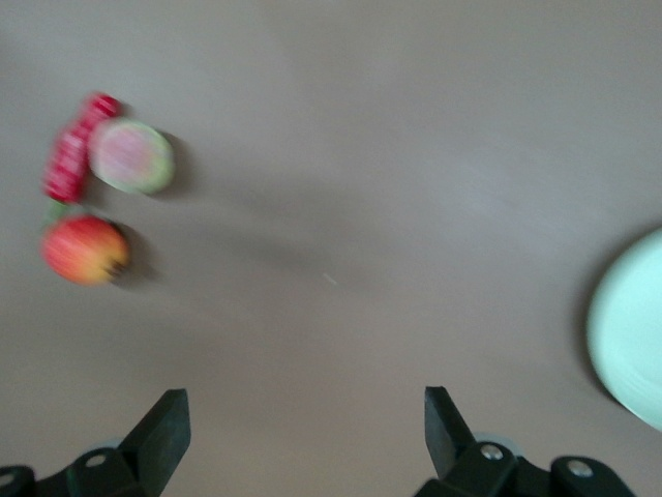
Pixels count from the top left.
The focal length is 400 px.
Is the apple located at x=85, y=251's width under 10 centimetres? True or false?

true

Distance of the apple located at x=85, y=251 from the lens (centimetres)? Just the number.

43.1

